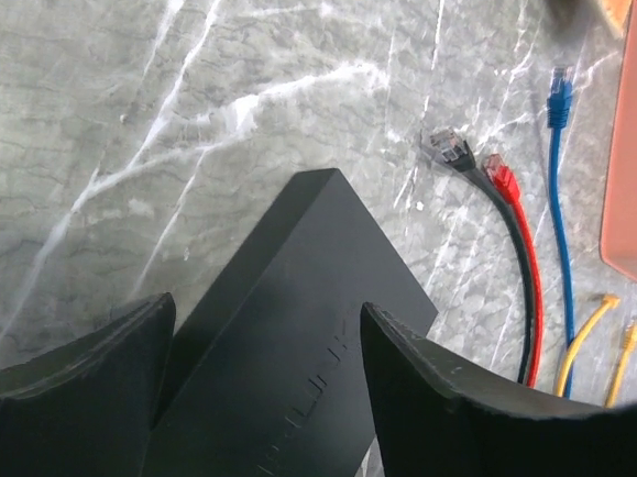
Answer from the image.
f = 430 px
how far forward along the gripper's axis is the red plug at pixel (x=498, y=173) relative to the finger tips
Answer in meters. Answer: around 0.144 m
The red plug at pixel (x=498, y=173) — left of the gripper or not? Answer yes or no. Answer: no
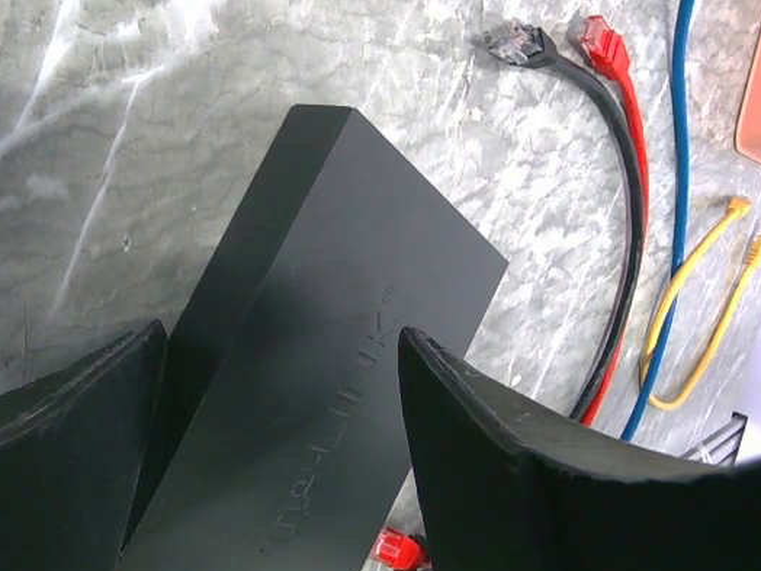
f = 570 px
The red plug at pixel (x=395, y=549) — left of the gripper or not? Answer yes or no. Answer: no
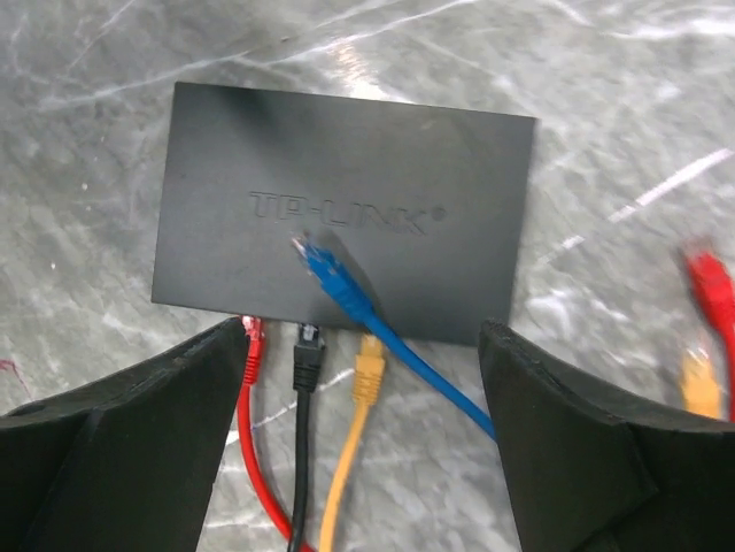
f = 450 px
The red plug at pixel (x=258, y=330) — left of the gripper or not? Answer yes or no. Answer: yes
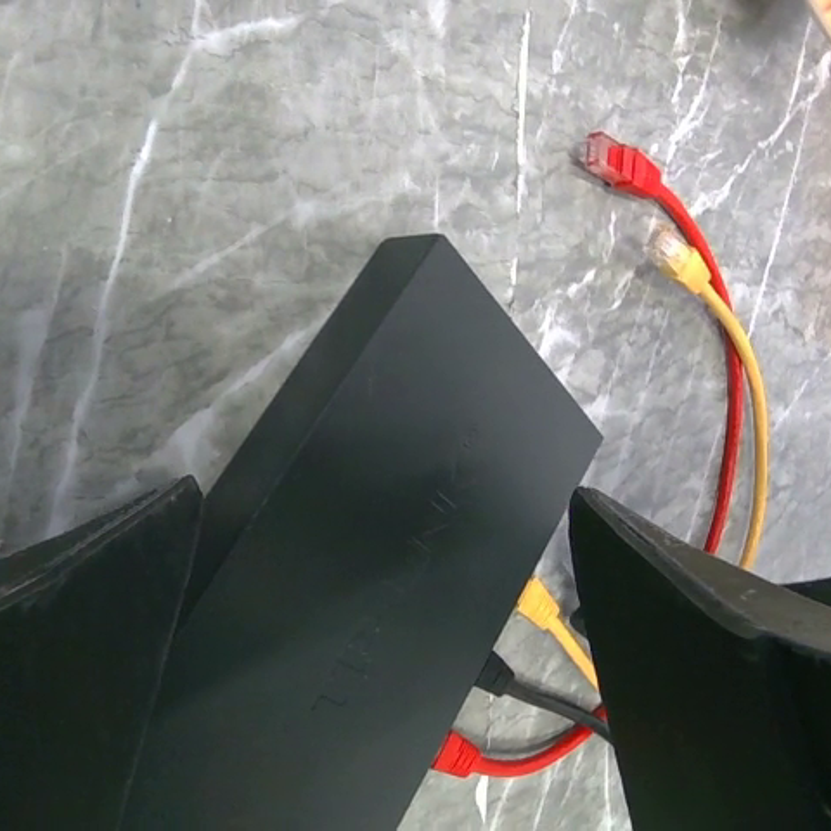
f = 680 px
The red plug at pixel (x=615, y=163) — left of the gripper or not? Answer yes or no. Answer: no
